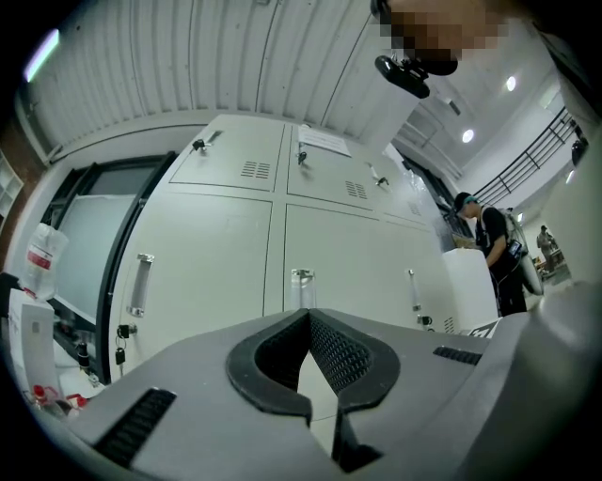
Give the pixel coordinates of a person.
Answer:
(488, 247)

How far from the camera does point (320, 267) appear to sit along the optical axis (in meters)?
0.26

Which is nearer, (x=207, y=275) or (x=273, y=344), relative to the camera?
(x=273, y=344)

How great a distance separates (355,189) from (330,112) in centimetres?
145.0

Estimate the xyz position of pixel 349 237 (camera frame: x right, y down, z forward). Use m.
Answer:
(0.102, -0.006, 0.315)

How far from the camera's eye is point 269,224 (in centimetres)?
27.5

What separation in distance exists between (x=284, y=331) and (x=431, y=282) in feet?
1.56

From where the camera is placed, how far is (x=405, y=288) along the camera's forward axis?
297mm

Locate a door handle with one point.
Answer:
(302, 279)

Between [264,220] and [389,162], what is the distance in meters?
0.72

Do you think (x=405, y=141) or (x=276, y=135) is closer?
(x=276, y=135)

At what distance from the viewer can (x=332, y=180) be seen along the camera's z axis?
1.286 feet

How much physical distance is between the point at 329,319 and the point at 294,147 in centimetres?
50.0

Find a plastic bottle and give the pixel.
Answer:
(42, 259)

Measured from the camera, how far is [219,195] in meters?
0.27

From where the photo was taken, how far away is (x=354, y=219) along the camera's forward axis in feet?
1.13

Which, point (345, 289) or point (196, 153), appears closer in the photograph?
point (345, 289)

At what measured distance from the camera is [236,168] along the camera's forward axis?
317mm

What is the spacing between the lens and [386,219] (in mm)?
387

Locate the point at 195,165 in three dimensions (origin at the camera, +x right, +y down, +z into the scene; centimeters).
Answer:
(-28.0, -19.1, 28.8)
